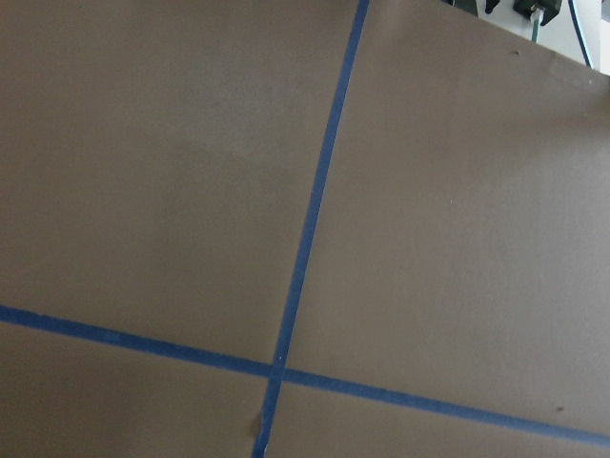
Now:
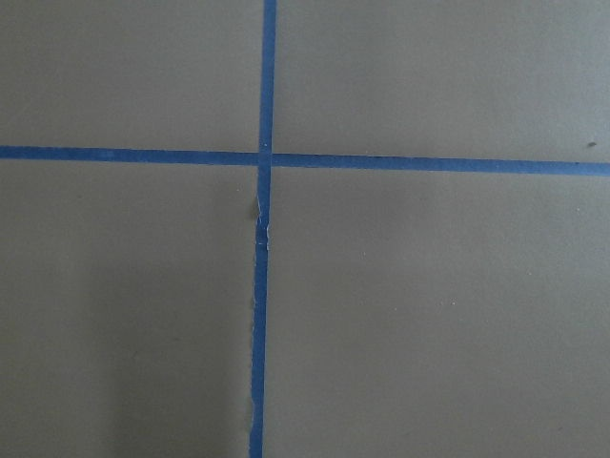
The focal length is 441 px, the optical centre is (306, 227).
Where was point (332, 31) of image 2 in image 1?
[361, 257]
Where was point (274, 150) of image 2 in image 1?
[287, 365]
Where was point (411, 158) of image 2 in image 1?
[412, 396]
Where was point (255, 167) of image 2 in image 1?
[266, 379]
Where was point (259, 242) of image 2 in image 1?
out of view
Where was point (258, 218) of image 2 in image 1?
[258, 435]
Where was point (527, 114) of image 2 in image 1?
[512, 370]
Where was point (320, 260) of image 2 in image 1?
out of view
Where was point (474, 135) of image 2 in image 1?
[468, 383]
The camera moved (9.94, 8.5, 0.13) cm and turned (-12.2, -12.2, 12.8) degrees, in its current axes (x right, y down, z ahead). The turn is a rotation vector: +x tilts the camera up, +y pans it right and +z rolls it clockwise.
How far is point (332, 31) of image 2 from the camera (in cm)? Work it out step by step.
In image 1: (361, 257)
Lens distortion: small
Without the rotation = (361, 257) rotated by (12.2, 12.2, -12.8) degrees = (456, 137)
Shift in x = 456 − 332 = 124 px
Pixels from centre = 456 − 306 = 150 px
Depth = (focal length × move right − pixels from centre × move ahead) ÷ shift = (441 × 9.94 − 150 × 0.13) ÷ 124 = (4383.54 − 19.5) ÷ 124 = 4364.04 ÷ 124 = 35.2 cm
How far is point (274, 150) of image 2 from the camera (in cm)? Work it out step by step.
In image 1: (287, 365)
Lens distortion: small
Without the rotation = (287, 365) rotated by (12.2, 12.2, -12.8) degrees = (400, 259)
Shift in x = 400 − 274 = 126 px
Pixels from centre = 400 − 306 = 94 px
Depth = (focal length × move right − pixels from centre × move ahead) ÷ shift = (441 × 9.94 − 94 × 0.13) ÷ 126 = (4383.54 − 12.22) ÷ 126 = 4371.32 ÷ 126 = 34.7 cm
